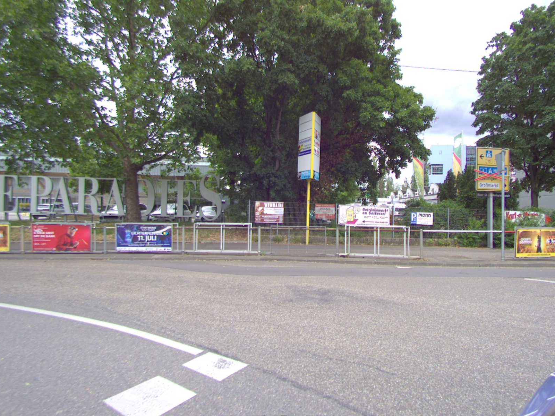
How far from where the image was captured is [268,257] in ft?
36.0

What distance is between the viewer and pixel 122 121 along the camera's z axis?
1270 centimetres

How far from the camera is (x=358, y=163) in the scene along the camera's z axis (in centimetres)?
1558

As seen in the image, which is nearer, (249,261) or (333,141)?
(249,261)

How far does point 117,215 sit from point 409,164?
15849mm

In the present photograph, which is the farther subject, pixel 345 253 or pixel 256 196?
pixel 256 196

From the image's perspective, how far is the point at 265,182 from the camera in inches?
595

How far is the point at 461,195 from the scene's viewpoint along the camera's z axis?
15.8 metres

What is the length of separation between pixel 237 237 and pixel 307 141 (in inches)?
190

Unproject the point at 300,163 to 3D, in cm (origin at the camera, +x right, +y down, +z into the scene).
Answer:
(94, -174, 1396)

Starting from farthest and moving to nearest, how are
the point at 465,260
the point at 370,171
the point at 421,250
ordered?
the point at 370,171
the point at 421,250
the point at 465,260

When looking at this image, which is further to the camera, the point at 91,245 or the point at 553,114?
the point at 553,114

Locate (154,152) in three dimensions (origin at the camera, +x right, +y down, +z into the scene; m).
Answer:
(-6.37, -2.81, 18.05)

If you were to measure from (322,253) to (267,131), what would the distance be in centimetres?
707

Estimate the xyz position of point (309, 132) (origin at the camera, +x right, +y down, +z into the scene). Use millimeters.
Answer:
(1267, -2828, 13433)

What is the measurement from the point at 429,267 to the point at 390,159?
9.22 metres

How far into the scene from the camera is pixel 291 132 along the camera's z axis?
1488cm

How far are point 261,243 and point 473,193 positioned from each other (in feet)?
37.3

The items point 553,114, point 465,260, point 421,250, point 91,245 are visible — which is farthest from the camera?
point 553,114

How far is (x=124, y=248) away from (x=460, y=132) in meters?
25.8

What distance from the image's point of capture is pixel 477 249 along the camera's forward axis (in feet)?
43.8

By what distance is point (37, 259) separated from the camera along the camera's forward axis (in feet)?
35.6

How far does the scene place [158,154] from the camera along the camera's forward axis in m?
21.9
